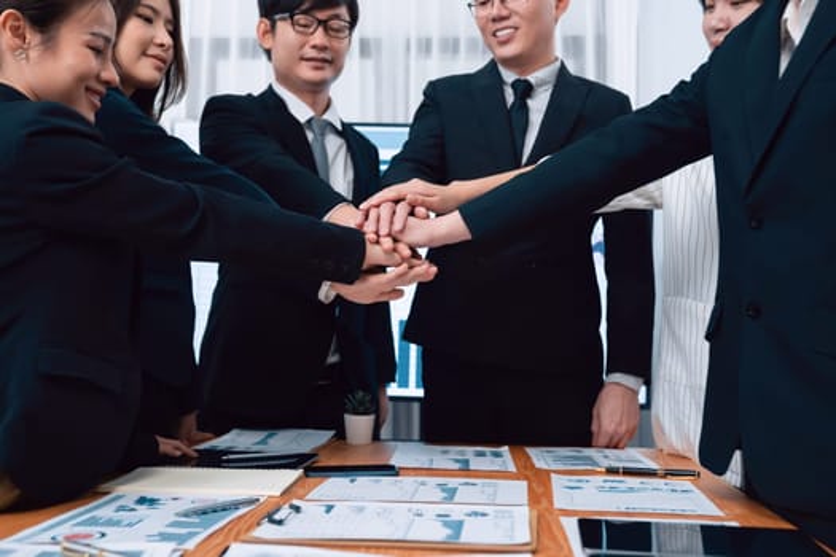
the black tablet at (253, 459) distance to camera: 1.73 metres.
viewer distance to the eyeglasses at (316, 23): 2.27 metres.
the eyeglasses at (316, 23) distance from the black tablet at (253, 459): 0.91 metres.
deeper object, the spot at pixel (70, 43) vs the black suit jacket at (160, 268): The black suit jacket at (160, 268).
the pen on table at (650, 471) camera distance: 1.69 metres.
